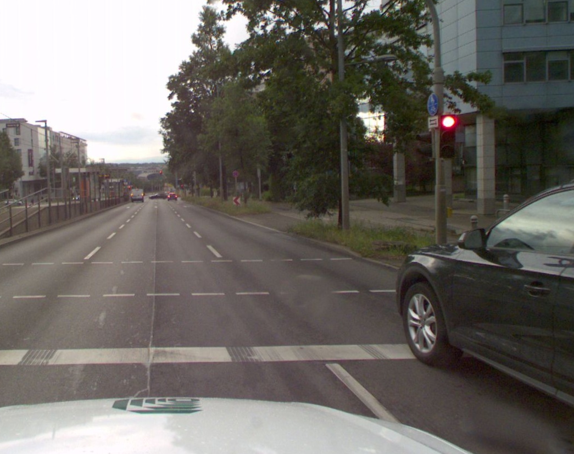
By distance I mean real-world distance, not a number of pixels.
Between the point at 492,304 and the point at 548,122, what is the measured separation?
39384 mm

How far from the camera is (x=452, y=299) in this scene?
15.9ft

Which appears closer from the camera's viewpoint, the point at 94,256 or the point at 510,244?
the point at 510,244

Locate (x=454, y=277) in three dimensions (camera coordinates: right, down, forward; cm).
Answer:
(124, 39, 475)

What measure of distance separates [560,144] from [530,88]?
5431 millimetres

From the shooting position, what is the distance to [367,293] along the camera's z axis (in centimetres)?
866

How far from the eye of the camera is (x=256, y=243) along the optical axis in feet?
55.4

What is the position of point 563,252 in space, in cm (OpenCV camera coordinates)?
(157, 14, 374)

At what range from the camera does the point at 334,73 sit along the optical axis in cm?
1649

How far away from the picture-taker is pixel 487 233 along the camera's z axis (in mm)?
4567

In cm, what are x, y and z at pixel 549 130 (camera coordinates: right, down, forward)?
(1617, -633, 4000)

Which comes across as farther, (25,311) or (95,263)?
(95,263)

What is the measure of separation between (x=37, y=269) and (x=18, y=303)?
3810mm

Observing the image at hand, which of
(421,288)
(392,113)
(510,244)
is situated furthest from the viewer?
(392,113)

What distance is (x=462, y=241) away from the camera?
4.39 metres

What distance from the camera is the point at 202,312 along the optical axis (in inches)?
274

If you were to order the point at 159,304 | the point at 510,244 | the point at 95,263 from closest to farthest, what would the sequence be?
the point at 510,244
the point at 159,304
the point at 95,263

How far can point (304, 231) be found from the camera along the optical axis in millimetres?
19141

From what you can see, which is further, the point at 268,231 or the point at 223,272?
the point at 268,231

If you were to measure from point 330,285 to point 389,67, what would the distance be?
9.77 m

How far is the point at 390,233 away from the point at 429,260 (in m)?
11.6

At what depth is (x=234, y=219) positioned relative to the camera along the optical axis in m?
31.3

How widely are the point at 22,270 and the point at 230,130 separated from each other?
28061mm
